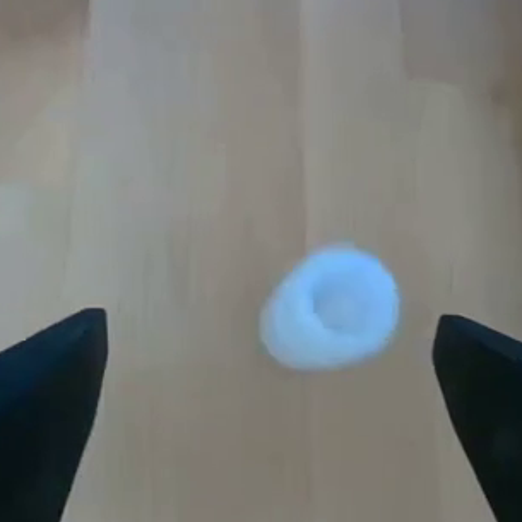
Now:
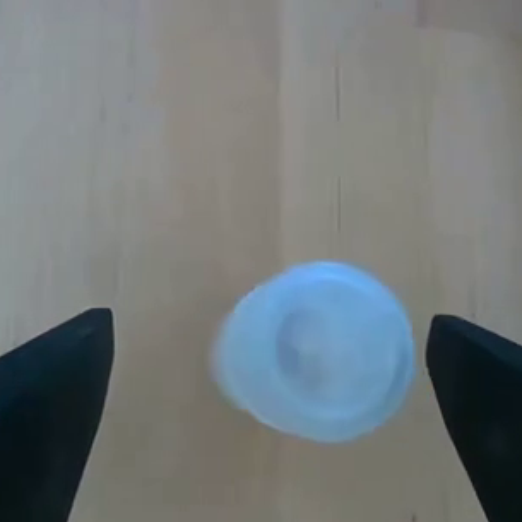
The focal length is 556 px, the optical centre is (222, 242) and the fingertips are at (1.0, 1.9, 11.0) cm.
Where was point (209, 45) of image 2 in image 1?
[249, 95]
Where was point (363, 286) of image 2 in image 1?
[364, 268]
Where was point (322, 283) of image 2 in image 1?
[337, 267]
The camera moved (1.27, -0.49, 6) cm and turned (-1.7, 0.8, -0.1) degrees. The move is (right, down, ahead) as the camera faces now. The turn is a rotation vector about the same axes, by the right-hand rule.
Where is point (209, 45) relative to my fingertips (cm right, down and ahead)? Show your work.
Match in image 1: (249, 95)
Lens distortion: small
With the camera's turn undone = (249, 95) rotated by (1.7, -0.8, 0.1) degrees = (242, 77)
Parallax in x = 242 - 209 = 33 px
Pixels from centre = 242 - 222 = 20 px
Depth = (focal length * move right - pixels from centre * move ahead) / parallax = (556 * 1.27 - 20 * 6) / 33 = (706.12 - 120) / 33 = 586.12 / 33 = 17.8 cm
Right of the camera = (x - centre x) * depth / focal length = (209 - 222) * 17.8 / 556 = -0.4 cm
Down from the camera = (y - centre y) * depth / focal length = (45 - 242) * 17.8 / 556 = -6.3 cm
Offset = (right, down, depth) - fingertips = (-0.4, -6.3, 17.8) - (1.0, 1.9, 11.0) = (-1.4, -8.2, 6.8) cm
If I closed now, would that point be between the fingertips? no
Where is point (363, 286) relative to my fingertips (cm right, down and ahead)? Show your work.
Match in image 1: (364, 268)
Lens distortion: small
With the camera's turn undone = (364, 268) rotated by (1.7, -0.8, 0.1) degrees = (356, 252)
Parallax in y = 252 - 286 = -34 px
Pixels from centre = 252 - 242 = 10 px
Depth = (focal length * move down - pixels from centre * move ahead) / parallax = (556 * (-0.49) - 10 * 6) / (-34) = (-272.44 - 60) / (-34) = -332.44 / (-34) = 9.8 cm
Right of the camera = (x - centre x) * depth / focal length = (363 - 222) * 9.8 / 556 = 2.5 cm
Down from the camera = (y - centre y) * depth / focal length = (286 - 242) * 9.8 / 556 = 0.8 cm
Offset = (right, down, depth) - fingertips = (2.5, 0.8, 9.8) - (1.0, 1.9, 11.0) = (1.5, -1.1, -1.2) cm
If I closed now, would that point be between the fingertips? maybe
